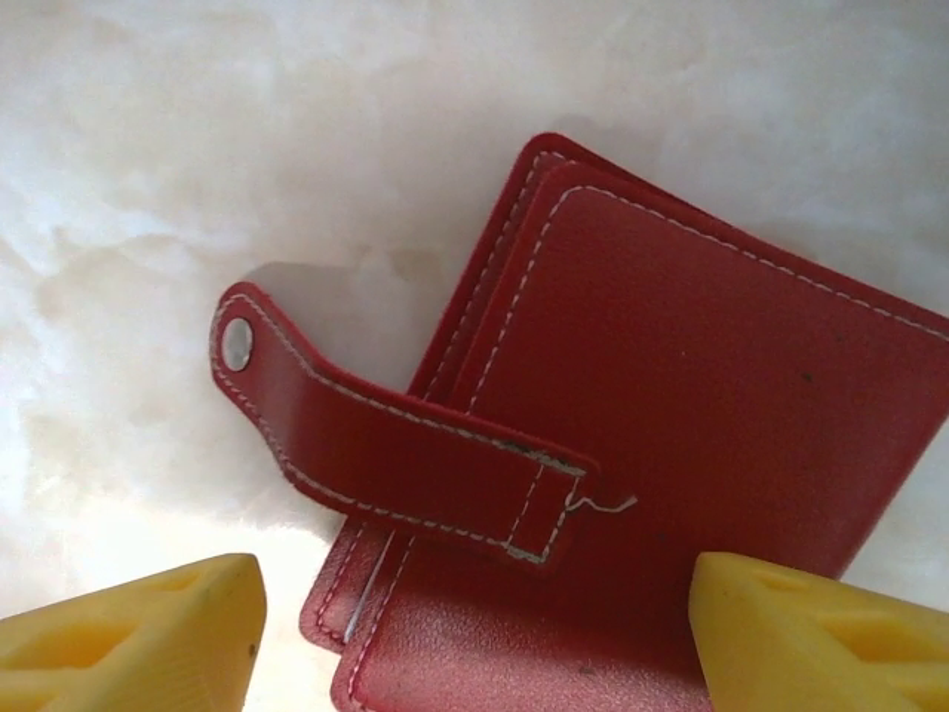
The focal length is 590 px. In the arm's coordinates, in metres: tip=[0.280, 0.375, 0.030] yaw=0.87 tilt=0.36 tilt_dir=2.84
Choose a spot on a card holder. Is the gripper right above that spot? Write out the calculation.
Card holder: pixel (697, 371)
Spot straight below the gripper: (481, 572)
Gap right in the picture ≈ 0.033 m
Gap up in the picture ≈ 0.033 m
Picture right, in the arm's axes = (cos(yaw), sin(yaw)) = (cos(0.87), sin(0.87)) = (0.645, 0.764)
Picture up, in the arm's axes = (-sin(yaw), cos(yaw)) = (-0.764, 0.645)
Move = gap right × picture right + gap up × picture up = 0.033 × (0.645, 0.764) + 0.033 × (-0.764, 0.645) = (-0.004, 0.046) m
New position = tip + move = (0.280, 0.375) + (-0.004, 0.046) = (0.276, 0.421) m
Distance to move = √((-0.004)² + 0.046²) = 0.046 m
Lined up (within 0.02 m)? 0.046 ≥ 0.02, so no
